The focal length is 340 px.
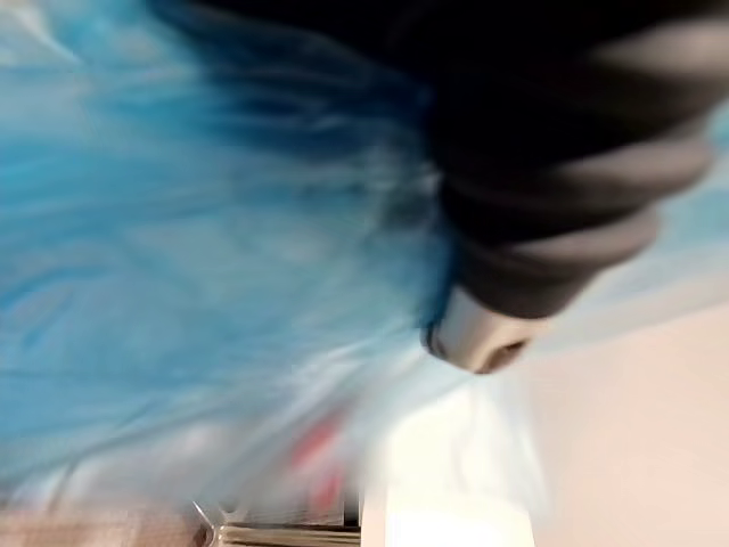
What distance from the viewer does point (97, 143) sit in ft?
0.216

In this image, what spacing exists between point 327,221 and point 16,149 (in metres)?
0.059

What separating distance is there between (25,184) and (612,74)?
99 mm

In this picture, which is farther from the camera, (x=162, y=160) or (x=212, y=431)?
(x=212, y=431)

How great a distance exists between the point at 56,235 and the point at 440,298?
97 mm

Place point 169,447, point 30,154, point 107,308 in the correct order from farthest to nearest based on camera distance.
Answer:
point 169,447, point 107,308, point 30,154

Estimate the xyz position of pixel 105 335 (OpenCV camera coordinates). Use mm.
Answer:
(-74, 15, 94)

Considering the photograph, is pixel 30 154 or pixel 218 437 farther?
pixel 218 437

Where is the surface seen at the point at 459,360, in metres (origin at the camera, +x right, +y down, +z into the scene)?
(0.026, 0.024, 0.108)

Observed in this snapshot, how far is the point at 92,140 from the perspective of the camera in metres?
0.065

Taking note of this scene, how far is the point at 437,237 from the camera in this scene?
9.3 centimetres

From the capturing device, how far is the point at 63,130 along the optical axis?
0.204 ft

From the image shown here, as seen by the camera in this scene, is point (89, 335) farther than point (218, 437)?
No

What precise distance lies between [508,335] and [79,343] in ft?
0.378

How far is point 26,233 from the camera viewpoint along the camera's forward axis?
0.070m

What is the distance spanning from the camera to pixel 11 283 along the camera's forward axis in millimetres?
74

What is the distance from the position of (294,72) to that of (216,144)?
0.022m

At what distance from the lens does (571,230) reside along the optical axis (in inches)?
2.50

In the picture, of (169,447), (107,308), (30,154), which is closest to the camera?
(30,154)

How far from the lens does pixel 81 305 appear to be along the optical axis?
0.085 m

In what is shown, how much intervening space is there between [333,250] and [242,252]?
25mm

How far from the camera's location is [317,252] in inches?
3.94

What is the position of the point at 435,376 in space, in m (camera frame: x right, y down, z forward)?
(0.027, 0.043, 0.156)
